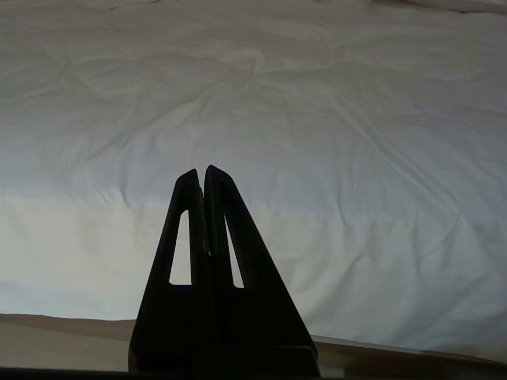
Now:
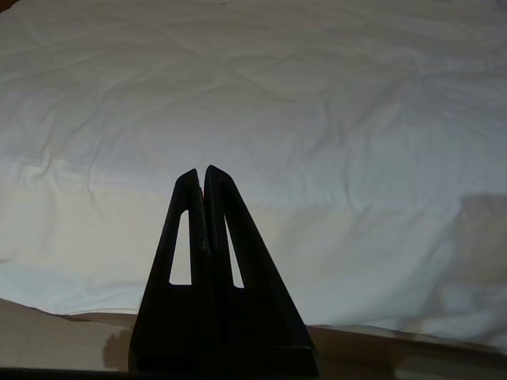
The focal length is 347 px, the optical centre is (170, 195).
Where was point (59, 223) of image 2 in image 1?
out of view
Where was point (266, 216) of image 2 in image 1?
[59, 215]
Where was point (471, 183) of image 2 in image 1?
[238, 179]
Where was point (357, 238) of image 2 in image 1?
[144, 234]
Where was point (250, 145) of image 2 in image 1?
[47, 147]
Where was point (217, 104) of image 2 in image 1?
[37, 109]
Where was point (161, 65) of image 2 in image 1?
[11, 72]
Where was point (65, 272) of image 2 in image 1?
out of view
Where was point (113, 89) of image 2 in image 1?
out of view
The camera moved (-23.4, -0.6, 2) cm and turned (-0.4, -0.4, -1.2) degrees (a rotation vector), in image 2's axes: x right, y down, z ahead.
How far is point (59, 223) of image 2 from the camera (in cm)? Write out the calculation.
Same point in image 1: out of view, so can't triangulate
Depth ≈ 45.4 cm
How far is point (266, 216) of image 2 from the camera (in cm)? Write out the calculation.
Same point in image 1: (59, 215)
Lens distortion: small
With the camera's turn undone = (59, 215) rotated by (0.4, 0.4, 1.2) degrees = (61, 210)
Shift in x = 61 − 266 = -205 px
Pixels from centre = 61 − 170 = -109 px
Depth = (focal length × move right − pixels from centre × move ahead) ÷ shift = (347 × (-23.4) − (-109) × 2) ÷ (-205) = (-8119.8 − (-218)) ÷ (-205) = -7901.8 ÷ (-205) = 38.5 cm
